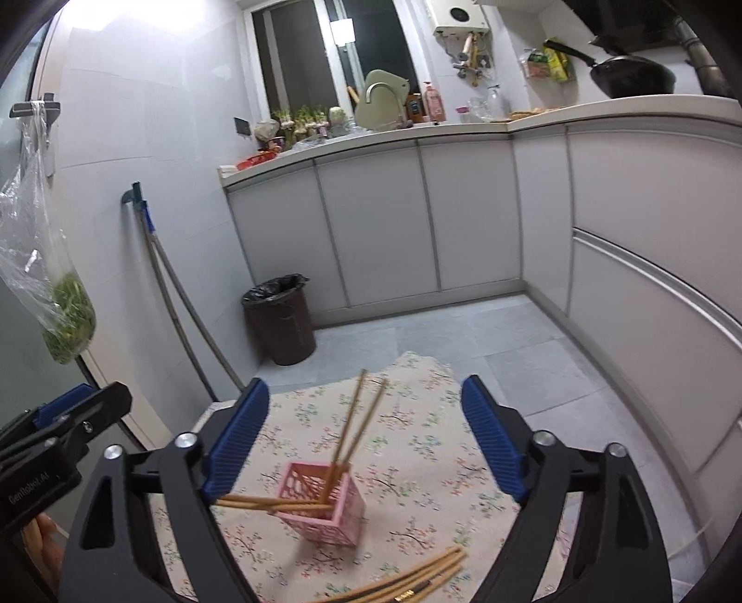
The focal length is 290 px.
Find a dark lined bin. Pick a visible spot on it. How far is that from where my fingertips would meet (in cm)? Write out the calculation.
Where the fingertips would meet: pixel (368, 385), depth ≈ 12.9 cm
Dark lined bin: pixel (281, 318), depth ≈ 101.6 cm
Forward = object depth − fingertip depth = 101.6 − 12.9 = 88.7 cm
Right of the fingertips ≈ -31.3 cm
Down from the fingertips ≈ 0.8 cm
Total distance = √(forward² + right² + down²) = √(88.7² + (-31.3)² + 0.8²) = 94.1 cm
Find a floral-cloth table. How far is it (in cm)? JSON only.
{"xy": [417, 464], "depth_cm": 34.2}
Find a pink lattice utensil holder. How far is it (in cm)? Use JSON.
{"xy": [349, 512], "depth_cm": 24.9}
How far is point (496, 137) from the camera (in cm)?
91.5
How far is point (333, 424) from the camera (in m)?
0.444
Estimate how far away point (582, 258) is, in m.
0.686
